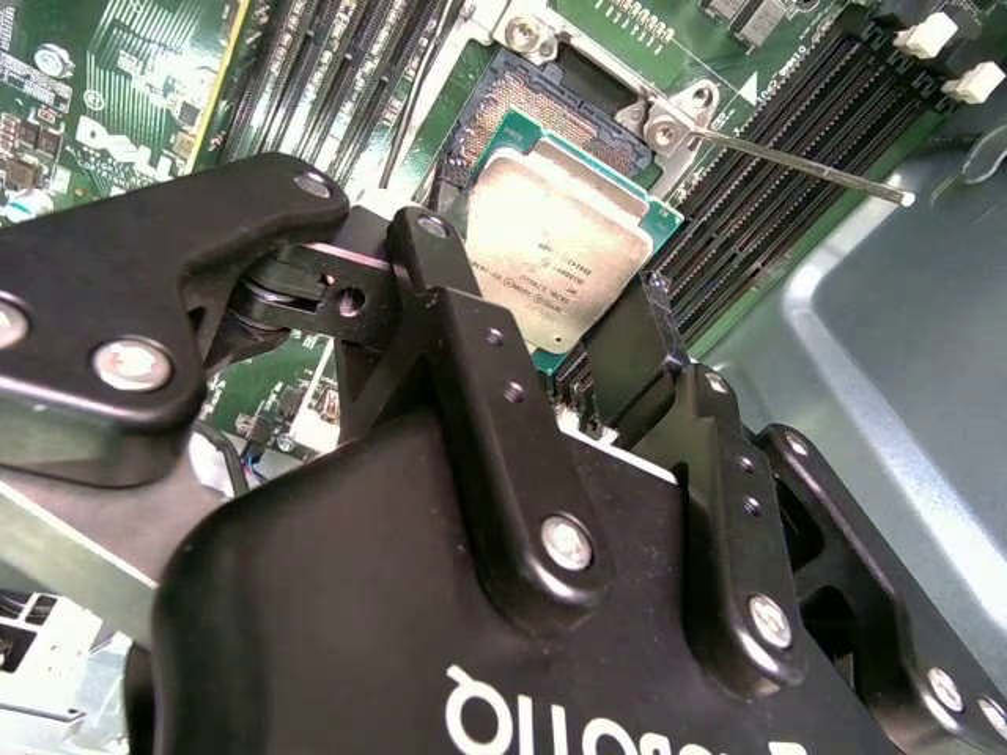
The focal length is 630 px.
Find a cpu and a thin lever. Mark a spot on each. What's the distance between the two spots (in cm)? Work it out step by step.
Cpu: pixel (559, 260), depth ≈ 14.6 cm
Thin lever: pixel (803, 165), depth ≈ 13.1 cm
Gap across the image ≈ 5.3 cm
Depth gap = 14.6 - 13.1 = 1.5 cm
Distance = √(gap across the image² + depth gap²) = √(5.3² + 1.5²) = 5.5 cm
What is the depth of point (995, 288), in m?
0.148
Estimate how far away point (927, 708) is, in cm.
8.1
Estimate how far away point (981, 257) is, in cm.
15.4
